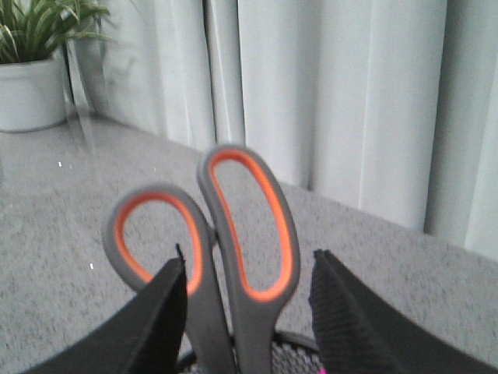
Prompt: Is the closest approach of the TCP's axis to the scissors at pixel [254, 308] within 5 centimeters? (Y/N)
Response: Y.

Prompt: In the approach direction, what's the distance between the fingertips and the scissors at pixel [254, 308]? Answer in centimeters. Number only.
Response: 2.7

